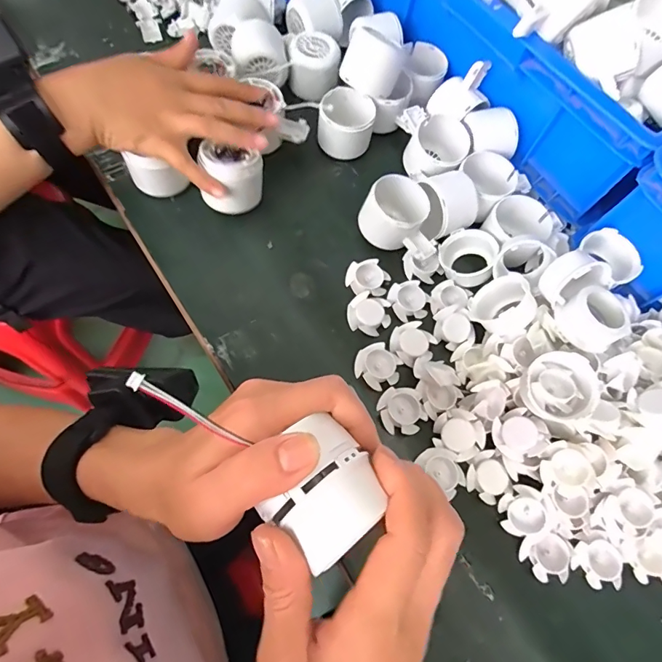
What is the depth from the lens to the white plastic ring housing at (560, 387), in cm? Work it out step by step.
Opposite edges: (520, 387), (601, 387)
Actual size across the line of sight ≈ 6.3 cm
Size in pixels = 601 - 520 = 81 px
Focal length ≈ 430 px
Distance from the camera = focal length * actual size / size in pixels = 430 * 6.3 / 81 = 33.4 cm
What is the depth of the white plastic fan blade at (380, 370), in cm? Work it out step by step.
Opposite edges: (360, 349), (393, 385)
Actual size across the line of sight ≈ 4.2 cm
Size in pixels = sqrt((393 - 360)^2 + (385 - 349)^2) = 49 px
Distance from the camera = focal length * actual size / size in pixels = 430 * 4.2 / 49 = 36.9 cm
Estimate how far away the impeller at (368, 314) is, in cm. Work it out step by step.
Opposite edges: (367, 292), (367, 335)
Actual size across the line of sight ≈ 4.1 cm
Size in pixels = 335 - 292 = 43 px
Distance from the camera = focal length * actual size / size in pixels = 430 * 4.1 / 43 = 41.0 cm
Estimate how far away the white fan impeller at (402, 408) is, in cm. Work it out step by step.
Opposite edges: (378, 411), (425, 412)
Actual size across the line of sight ≈ 4.0 cm
Size in pixels = sqrt((425 - 378)^2 + (412 - 411)^2) = 47 px
Distance from the camera = focal length * actual size / size in pixels = 430 * 4.0 / 47 = 36.6 cm
